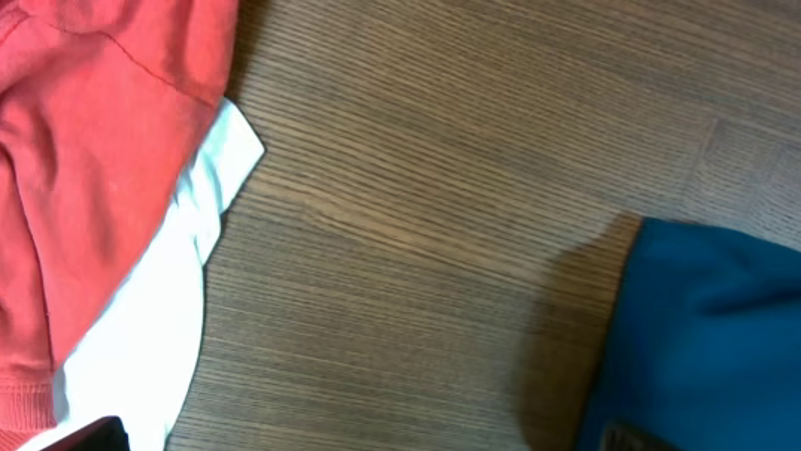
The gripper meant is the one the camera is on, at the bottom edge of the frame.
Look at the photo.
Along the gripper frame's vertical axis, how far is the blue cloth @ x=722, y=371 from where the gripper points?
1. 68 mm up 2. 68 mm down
2
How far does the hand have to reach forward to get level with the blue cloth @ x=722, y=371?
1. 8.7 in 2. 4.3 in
2
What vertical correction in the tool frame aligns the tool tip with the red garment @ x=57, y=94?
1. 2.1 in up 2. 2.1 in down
1
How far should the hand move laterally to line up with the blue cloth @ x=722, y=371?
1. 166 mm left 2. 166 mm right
2
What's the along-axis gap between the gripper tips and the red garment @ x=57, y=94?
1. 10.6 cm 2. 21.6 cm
1
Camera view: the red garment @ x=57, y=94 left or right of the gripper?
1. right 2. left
2
